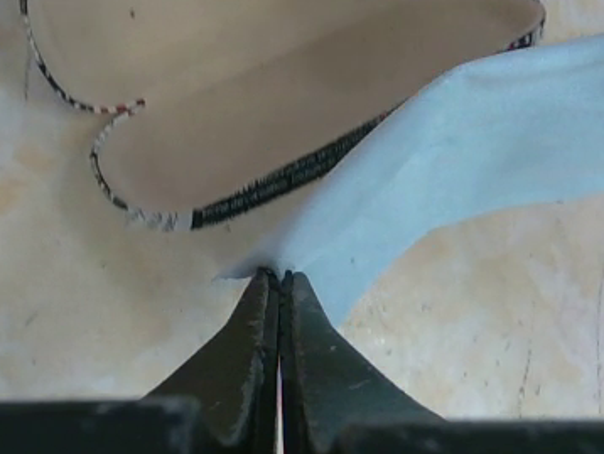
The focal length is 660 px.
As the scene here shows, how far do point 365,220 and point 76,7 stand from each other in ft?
0.352

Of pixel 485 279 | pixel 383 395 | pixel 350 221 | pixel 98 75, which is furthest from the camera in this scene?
pixel 485 279

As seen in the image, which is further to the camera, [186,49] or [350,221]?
[186,49]

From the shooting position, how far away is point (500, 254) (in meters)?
0.269

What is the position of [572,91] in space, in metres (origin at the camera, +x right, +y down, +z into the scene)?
(0.068, -0.034, 0.166)

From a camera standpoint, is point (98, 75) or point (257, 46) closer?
point (98, 75)

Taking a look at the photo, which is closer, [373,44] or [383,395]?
[383,395]

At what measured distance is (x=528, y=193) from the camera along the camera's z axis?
0.186 meters

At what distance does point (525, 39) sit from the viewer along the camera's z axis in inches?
8.44

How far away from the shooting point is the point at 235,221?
23.2cm

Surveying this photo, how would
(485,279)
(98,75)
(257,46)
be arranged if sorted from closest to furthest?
(98,75), (257,46), (485,279)

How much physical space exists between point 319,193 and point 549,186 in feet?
0.240

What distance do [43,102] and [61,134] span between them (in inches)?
0.47

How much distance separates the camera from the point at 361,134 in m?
0.194

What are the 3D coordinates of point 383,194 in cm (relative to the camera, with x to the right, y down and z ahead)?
(1.9, -0.8, 15.9)

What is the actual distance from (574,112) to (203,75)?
0.401 ft

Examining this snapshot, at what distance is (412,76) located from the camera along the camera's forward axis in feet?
0.723

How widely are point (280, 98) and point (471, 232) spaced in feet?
0.314

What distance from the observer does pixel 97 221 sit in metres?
0.217

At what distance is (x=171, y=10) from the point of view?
0.714 ft

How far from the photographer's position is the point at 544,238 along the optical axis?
276 millimetres

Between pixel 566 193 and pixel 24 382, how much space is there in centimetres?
17.5

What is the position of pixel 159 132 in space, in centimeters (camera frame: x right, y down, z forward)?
(-4.7, -3.1, 21.6)
